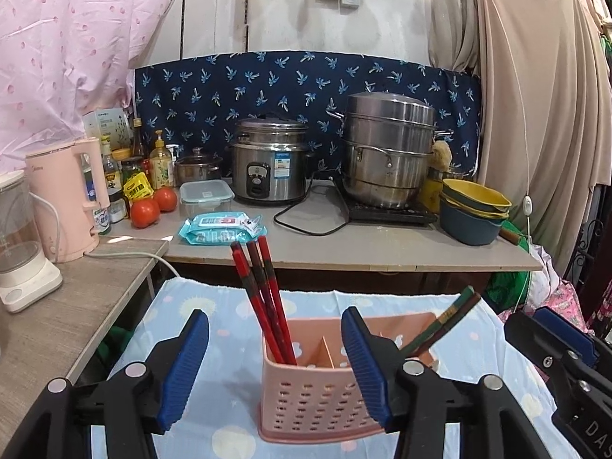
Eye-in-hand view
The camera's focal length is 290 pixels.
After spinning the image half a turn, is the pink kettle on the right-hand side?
Yes
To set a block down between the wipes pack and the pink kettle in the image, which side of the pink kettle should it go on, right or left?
Right
